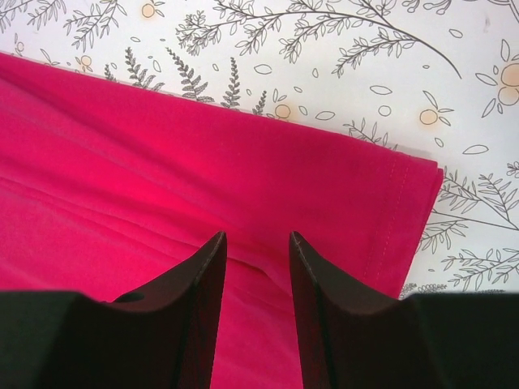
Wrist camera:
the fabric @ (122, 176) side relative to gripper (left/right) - left
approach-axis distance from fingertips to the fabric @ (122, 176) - 6.8 cm
